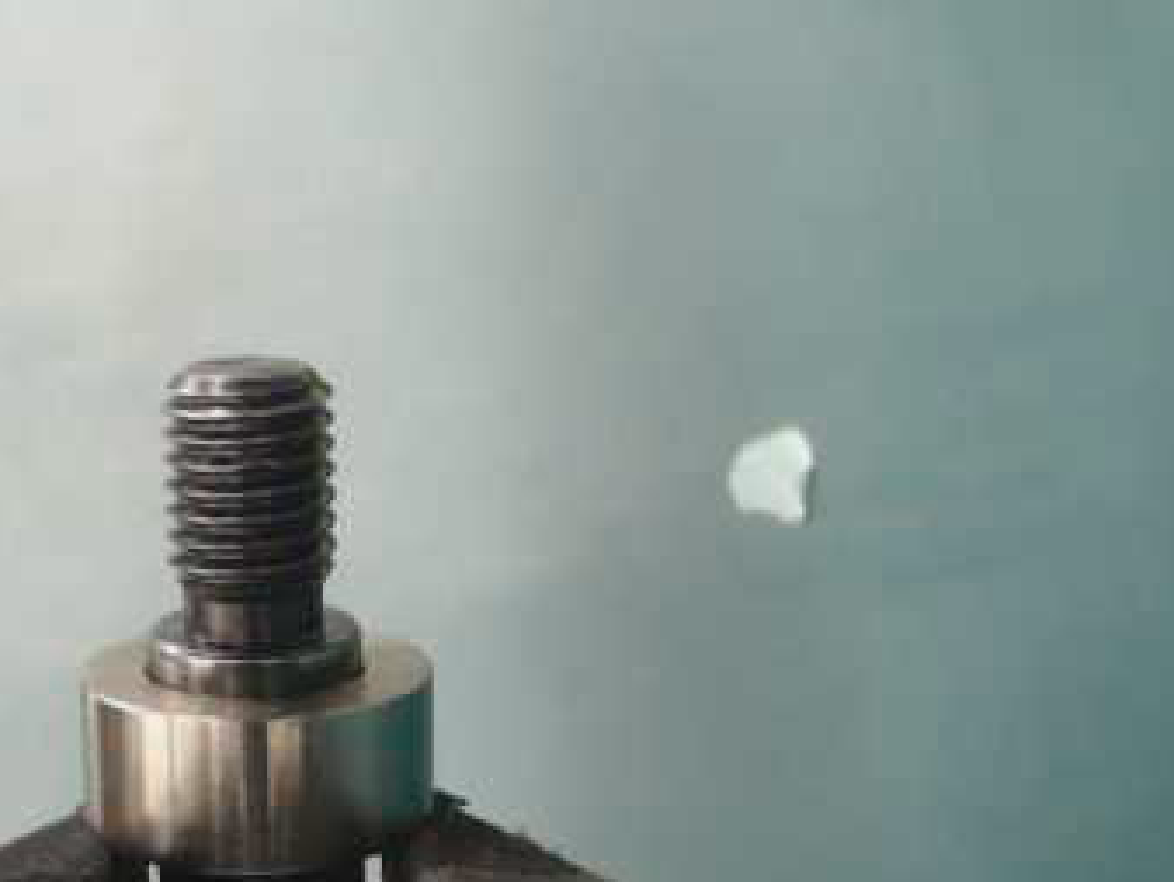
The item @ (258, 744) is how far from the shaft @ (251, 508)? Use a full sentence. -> The distance separating the shaft @ (251, 508) and the item @ (258, 744) is roughly 1.5 cm.
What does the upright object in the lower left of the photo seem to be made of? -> It seems to be made of metal, probably steel.
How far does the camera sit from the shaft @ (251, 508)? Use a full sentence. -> The camera sees the shaft @ (251, 508) at a depth of 14.5 cm.
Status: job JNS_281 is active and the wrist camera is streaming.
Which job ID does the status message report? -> JNS_281
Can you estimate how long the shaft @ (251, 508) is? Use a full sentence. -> The object referred to as the shaft @ (251, 508) is roughly 1.9 cm long.
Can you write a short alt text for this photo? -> A threaded metal stud rises from a shiny round collar in front of a blurred grey-green background with one small pale patch.
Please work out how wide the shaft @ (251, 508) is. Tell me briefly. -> Width-wise, the shaft @ (251, 508) comes in at 1.1 cm.
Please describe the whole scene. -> A dark threaded rod stands upright in a shiny cylindrical collar at the lower left, with dark sloping parts beneath it. The background is smooth and blurry, shifting from pale grey on the left to teal on the right. A small, irregular whitish patch stands out right of centre.
